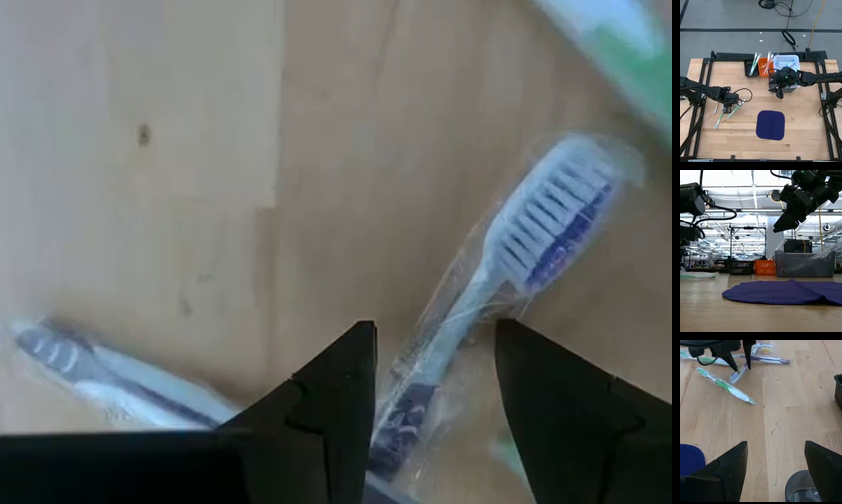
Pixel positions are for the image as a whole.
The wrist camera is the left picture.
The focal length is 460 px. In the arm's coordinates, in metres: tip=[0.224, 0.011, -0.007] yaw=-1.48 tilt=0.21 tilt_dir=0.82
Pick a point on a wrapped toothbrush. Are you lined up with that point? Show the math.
Wrapped toothbrush: pixel (500, 301)
Going straight down, the gripper lands at: (434, 332)
Gap right in the image ≈ 0.016 m
Gap up in the image ≈ 0.010 m
Image right, in the arm's axes = (cos(yaw), sin(yaw)) = (cos(-1.48), sin(-1.48)) = (0.091, -0.996)
Image up, in the arm's axes = (-sin(yaw), cos(yaw)) = (0.996, 0.091)
Move = gap right × image right + gap up × image up = 0.016 × (0.091, -0.996) + 0.010 × (0.996, 0.091) = (0.011, -0.015) m
Goal = tip + move = (0.224, 0.011) + (0.011, -0.015) = (0.235, -0.004) m
Distance to move = √(0.011² + (-0.015)²) = 0.019 m
Lined up (within 0.02 m)? 0.019 < 0.02, so yes
